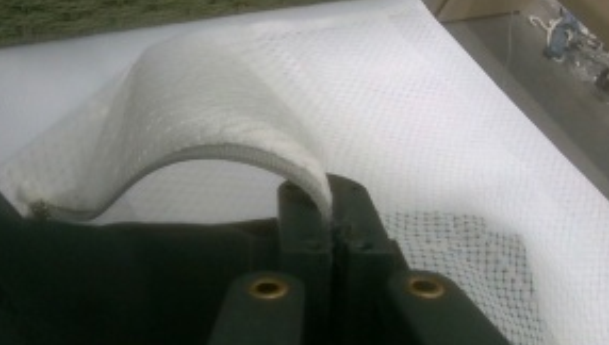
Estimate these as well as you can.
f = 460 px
At what distance from the camera does the point at x=454, y=228 appear?
A. 22.6 centimeters
B. 32.0 centimeters
C. 11.2 centimeters
D. 15.9 centimeters
-> B. 32.0 centimeters
Please report the distance between the lens and the point at x=497, y=258.
A. 21.3 centimeters
B. 47.7 centimeters
C. 31.9 centimeters
-> C. 31.9 centimeters
How far from the point at x=450, y=64 is the point at x=160, y=18?
A. 13.3 centimeters
B. 6.9 centimeters
C. 25.8 centimeters
-> C. 25.8 centimeters
what is distance of the point at x=450, y=64 to the camera
A. 25.0 centimeters
B. 130.9 centimeters
C. 75.4 centimeters
D. 43.4 centimeters
-> D. 43.4 centimeters
